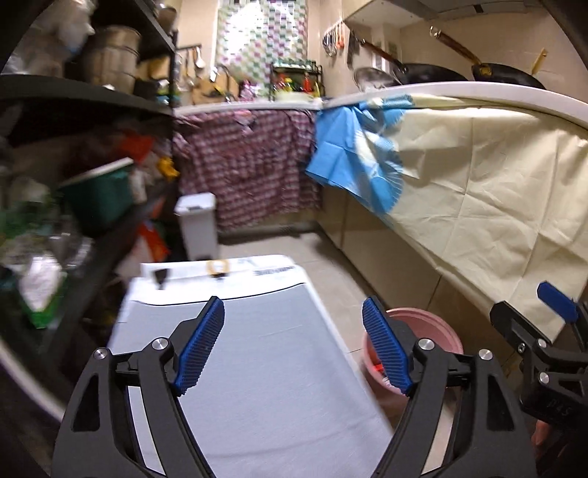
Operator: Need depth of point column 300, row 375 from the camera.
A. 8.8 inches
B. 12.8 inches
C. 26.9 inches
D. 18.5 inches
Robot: B. 12.8 inches
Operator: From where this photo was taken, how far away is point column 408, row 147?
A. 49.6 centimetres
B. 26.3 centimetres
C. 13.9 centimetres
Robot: A. 49.6 centimetres
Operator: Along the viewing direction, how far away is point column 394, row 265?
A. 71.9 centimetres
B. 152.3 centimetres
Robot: A. 71.9 centimetres
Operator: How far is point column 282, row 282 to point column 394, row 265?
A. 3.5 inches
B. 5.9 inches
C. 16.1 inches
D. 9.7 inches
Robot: C. 16.1 inches
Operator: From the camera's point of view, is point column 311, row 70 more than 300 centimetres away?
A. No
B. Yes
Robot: A. No
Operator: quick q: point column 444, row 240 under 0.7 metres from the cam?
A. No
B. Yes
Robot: B. Yes
